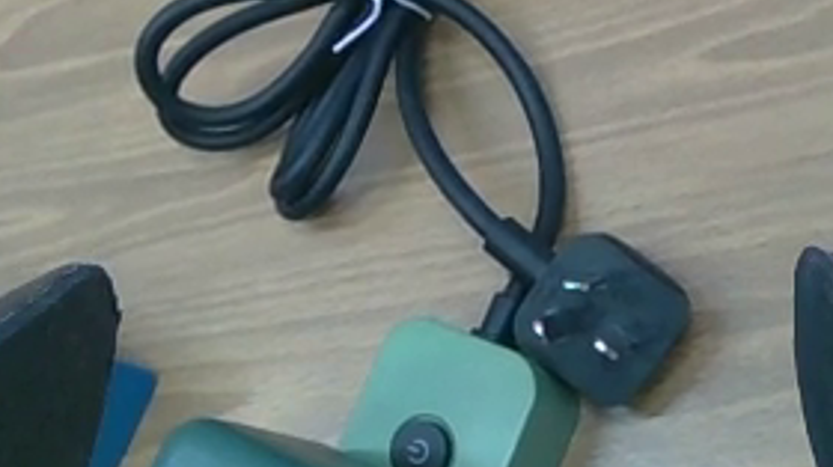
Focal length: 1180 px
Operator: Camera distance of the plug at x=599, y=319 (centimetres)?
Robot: 28.0 centimetres or so.
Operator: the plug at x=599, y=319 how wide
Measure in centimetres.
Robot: I'd estimate 3.5 centimetres.
